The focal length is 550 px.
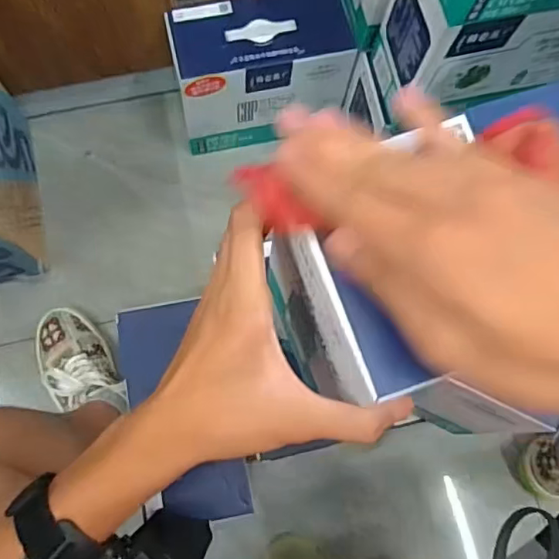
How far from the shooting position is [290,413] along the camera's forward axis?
0.298 metres

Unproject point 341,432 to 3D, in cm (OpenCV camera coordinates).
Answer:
(3.1, 8.2, 29.1)

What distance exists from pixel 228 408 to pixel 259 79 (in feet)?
2.074

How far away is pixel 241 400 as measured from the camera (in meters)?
0.299

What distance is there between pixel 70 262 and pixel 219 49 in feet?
1.367

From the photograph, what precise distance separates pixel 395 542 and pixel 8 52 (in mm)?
913

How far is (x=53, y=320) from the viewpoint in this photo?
0.824m

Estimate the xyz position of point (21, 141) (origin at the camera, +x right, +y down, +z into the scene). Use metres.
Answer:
(-0.424, -0.223, 0.863)

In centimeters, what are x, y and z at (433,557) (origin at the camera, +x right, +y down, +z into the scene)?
(22.2, 41.1, 81.5)

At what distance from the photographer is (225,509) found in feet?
2.015

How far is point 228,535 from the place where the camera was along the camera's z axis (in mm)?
785

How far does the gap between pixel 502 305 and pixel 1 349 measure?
83.3 centimetres

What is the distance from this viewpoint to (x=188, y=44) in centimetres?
82.8

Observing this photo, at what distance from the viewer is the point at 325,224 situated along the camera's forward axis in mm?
267

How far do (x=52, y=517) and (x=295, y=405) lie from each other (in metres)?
0.142

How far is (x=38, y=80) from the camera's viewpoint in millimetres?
848

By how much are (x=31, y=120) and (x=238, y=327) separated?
0.827m

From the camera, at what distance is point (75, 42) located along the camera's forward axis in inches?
31.32
